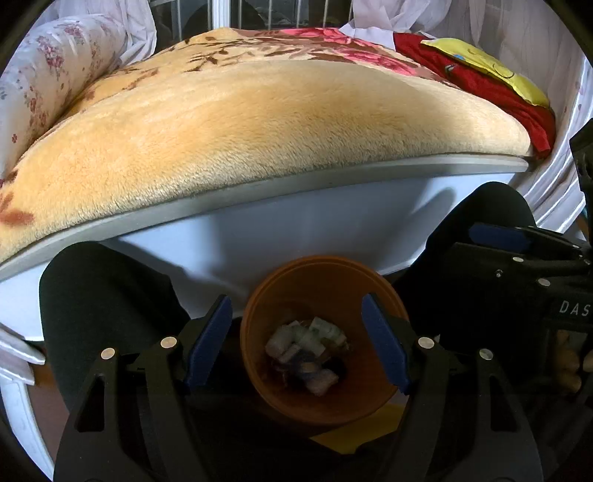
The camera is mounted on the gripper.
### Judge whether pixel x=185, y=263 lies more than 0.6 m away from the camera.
nope

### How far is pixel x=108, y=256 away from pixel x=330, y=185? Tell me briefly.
0.187 m or so.

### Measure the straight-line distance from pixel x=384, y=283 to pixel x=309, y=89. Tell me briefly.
Best guess: 0.292 m.

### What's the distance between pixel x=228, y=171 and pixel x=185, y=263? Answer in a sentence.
They're about 0.164 m apart.

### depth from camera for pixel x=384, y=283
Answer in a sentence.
Its depth is about 0.334 m.

